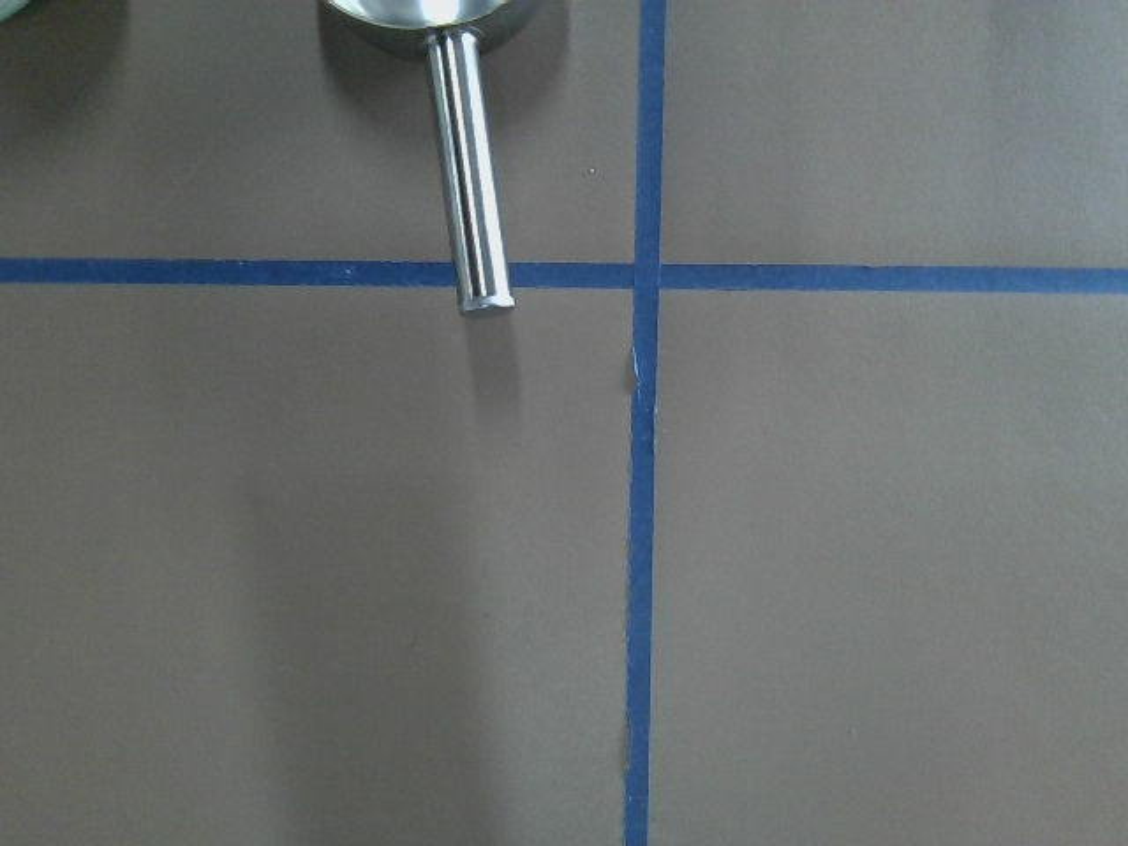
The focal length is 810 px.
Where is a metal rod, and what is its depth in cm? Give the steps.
Location: (452, 48)
Edges: (443, 175), (492, 168)
Size in the image = sqrt((492 - 443)**2 + (175 - 168)**2) = 49 px
Physical size ~ 1.6 cm
Depth = focal length * physical size / size in the image = 810 * 1.6 / 49 = 26.4 cm
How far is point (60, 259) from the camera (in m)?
0.324
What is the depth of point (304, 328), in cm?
32.7
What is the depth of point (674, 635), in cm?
33.6
